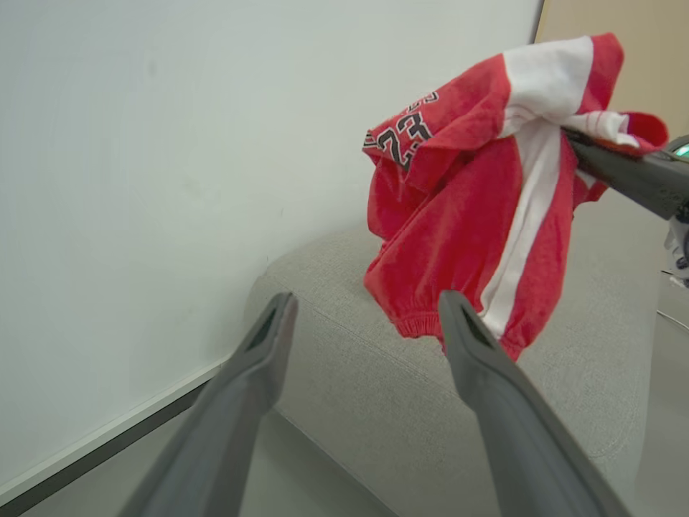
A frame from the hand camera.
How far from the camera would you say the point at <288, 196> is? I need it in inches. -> About 29.0 in.
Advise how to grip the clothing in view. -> Pinch a fabric fold gently
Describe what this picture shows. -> A red and white garment is held up by a dark gripper or arm above a light grey padded seat beside a white wall, with two dark gripper fingers in the foreground.
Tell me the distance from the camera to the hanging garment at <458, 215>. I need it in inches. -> 7.5 in, roughly.
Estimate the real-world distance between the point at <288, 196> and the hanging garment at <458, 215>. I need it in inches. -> About 23.0 in.
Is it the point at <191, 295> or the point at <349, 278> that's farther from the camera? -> The point at <191, 295>, by depth.
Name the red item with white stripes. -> A piece of clothing
